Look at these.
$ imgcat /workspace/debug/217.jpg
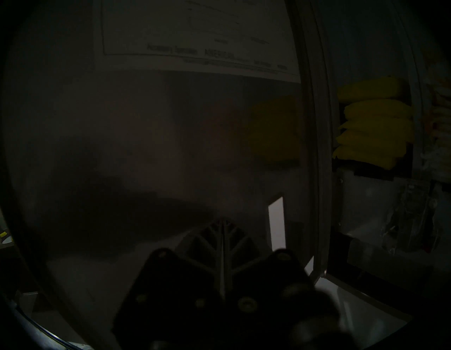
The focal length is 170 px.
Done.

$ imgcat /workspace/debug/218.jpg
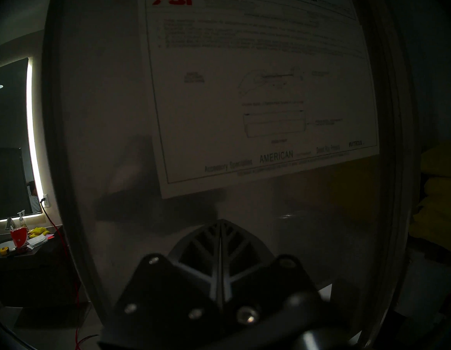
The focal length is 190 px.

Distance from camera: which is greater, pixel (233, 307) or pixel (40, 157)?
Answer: Of pixel (233, 307) and pixel (40, 157), the more distant from the viewpoint is pixel (40, 157).
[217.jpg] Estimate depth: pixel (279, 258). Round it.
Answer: The depth of pixel (279, 258) is 3 inches.
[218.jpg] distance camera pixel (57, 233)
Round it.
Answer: The image puts pixel (57, 233) at a depth of 54 inches.
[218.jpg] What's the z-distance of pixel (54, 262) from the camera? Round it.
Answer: Along the camera's viewing axis, pixel (54, 262) is 54 inches out.
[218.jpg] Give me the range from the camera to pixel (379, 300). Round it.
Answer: Seen from the camera, pixel (379, 300) lies at a depth of 8 inches.
